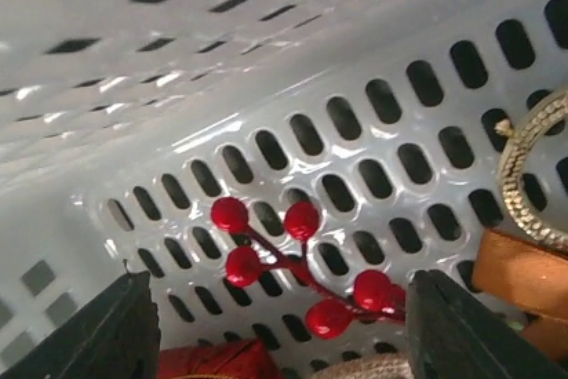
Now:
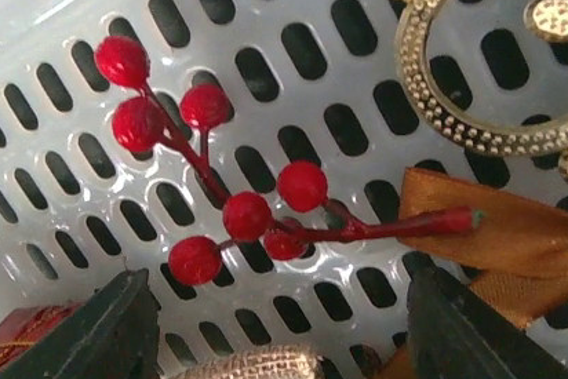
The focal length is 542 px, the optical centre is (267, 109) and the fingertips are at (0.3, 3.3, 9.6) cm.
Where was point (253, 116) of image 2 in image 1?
[370, 209]
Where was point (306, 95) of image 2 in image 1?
[414, 196]
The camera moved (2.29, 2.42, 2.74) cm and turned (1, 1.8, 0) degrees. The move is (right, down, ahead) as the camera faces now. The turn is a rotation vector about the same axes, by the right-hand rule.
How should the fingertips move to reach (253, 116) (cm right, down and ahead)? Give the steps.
Match in image 1: (370, 209)
Lens distortion: small
With the camera's turn undone = (370, 209) rotated by (-1, -1.8, 0) degrees = (353, 218)
Shift in y = 218 - 116 = 102 px
Pixels from centre = 218 - 109 = 109 px
Depth = (focal length · move down - pixels from centre · move ahead) / shift = (542 · 2.42 - 109 · 2.74) / 102 = (1311.64 - 298.66) / 102 = 1012.98 / 102 = 9.9 cm
Right of the camera = (x - centre x) · depth / focal length = (253 - 267) · 9.9 / 542 = -0.3 cm
Down from the camera = (y - centre y) · depth / focal length = (116 - 109) · 9.9 / 542 = 0.1 cm
Offset = (right, down, depth) - fingertips = (-0.3, 0.1, 9.9) - (0.3, 3.3, 9.6) = (-0.6, -3.2, 0.3) cm
Between the fingers? no
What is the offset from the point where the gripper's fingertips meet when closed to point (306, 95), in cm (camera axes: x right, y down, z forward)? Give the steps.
Match in image 1: (414, 196)
Lens distortion: small
With the camera's turn undone = (414, 196) rotated by (-1, -1.8, 0) degrees = (396, 205)
Shift in y = 205 - 95 = 110 px
Pixels from centre = 205 - 109 = 96 px
Depth = (focal length · move down - pixels from centre · move ahead) / shift = (542 · 2.42 - 96 · 2.74) / 110 = (1311.64 - 263.04) / 110 = 1048.6 / 110 = 9.5 cm
Right of the camera = (x - centre x) · depth / focal length = (306 - 267) · 9.5 / 542 = 0.7 cm
Down from the camera = (y - centre y) · depth / focal length = (95 - 109) · 9.5 / 542 = -0.2 cm
Offset = (right, down, depth) - fingertips = (0.7, -0.2, 9.5) - (0.3, 3.3, 9.6) = (0.4, -3.5, -0.1) cm
Between the fingers? no
